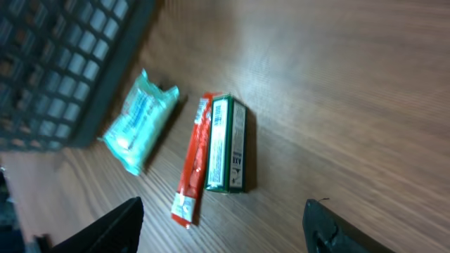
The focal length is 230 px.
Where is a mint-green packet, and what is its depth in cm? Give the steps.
Pixel: (130, 137)
Endpoints: (119, 160), (157, 86)
Size in the image = √((157 - 119)² + (160 - 86)²) = 83 px
Real size ≈ 11.2 cm
Depth = focal length × real size / size in the image = 230 × 11.2 / 83 = 31.0 cm
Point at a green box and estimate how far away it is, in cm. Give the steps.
Pixel: (226, 171)
Endpoints: (224, 192), (231, 95)
Size in the image = √((231 - 224)² + (192 - 95)²) = 97 px
Real size ≈ 9.2 cm
Depth = focal length × real size / size in the image = 230 × 9.2 / 97 = 21.8 cm
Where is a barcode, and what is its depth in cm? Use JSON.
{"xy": [204, 101], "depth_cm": 27.5}
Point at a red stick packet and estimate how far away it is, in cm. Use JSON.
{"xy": [191, 183], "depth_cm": 25.5}
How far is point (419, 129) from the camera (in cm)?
17.0
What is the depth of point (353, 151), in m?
0.189
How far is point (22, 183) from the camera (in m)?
0.509
